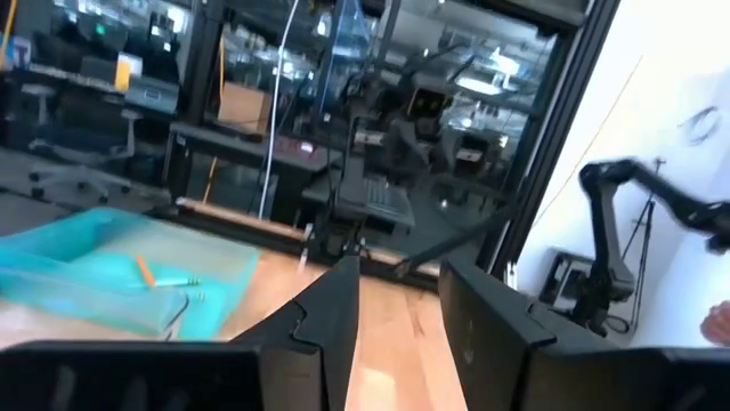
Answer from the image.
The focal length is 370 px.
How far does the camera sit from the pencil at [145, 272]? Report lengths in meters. 0.528 m from the camera.
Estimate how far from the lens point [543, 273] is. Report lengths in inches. Looks like 139.3 in.
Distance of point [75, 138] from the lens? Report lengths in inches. 109.1 in.
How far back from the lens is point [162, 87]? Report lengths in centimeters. Approximately 168.4 cm.
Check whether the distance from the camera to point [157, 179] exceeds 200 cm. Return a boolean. true
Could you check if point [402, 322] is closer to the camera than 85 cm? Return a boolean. true
